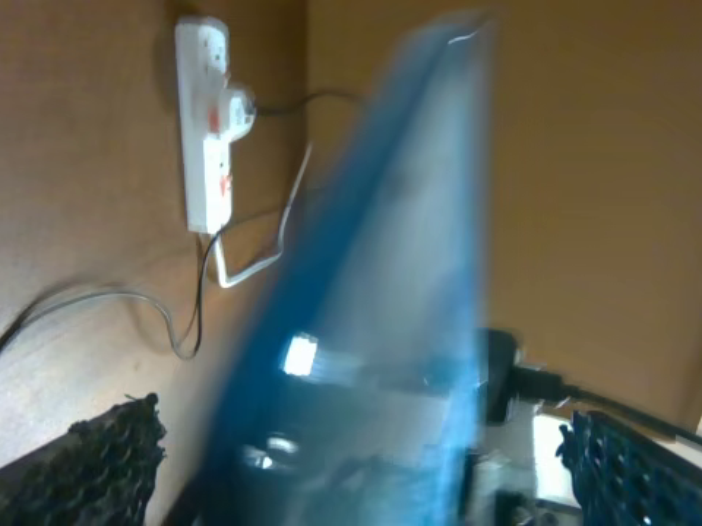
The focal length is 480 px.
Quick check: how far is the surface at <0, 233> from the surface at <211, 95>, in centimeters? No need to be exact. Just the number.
23
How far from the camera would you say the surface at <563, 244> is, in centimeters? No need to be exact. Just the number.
80
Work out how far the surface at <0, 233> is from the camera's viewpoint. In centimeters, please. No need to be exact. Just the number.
30
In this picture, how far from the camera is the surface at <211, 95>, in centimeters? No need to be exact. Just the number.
46
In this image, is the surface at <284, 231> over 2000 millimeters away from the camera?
Nope.
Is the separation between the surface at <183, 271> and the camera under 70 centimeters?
Yep.
